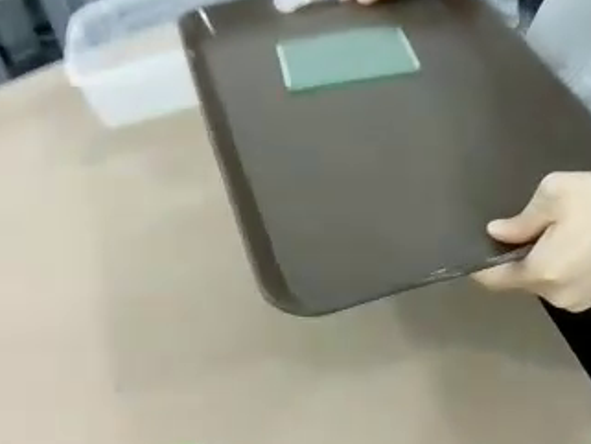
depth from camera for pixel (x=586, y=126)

19.2 in

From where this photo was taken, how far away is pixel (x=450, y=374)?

22.4 in

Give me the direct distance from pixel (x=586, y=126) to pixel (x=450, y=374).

9.8 in

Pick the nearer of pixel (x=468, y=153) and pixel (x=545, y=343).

pixel (x=468, y=153)

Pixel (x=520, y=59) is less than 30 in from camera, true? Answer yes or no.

yes

